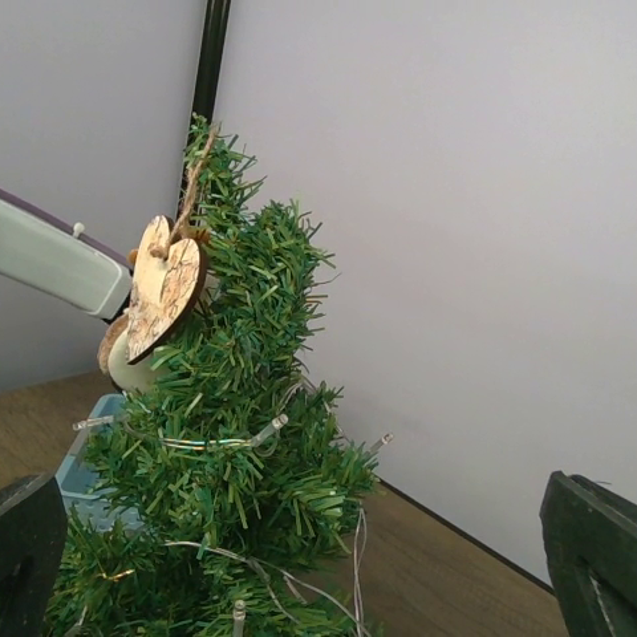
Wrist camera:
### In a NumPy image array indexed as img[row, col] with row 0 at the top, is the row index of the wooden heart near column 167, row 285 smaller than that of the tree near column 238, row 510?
Yes

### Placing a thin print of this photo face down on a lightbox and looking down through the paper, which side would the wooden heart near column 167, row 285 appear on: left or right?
Right

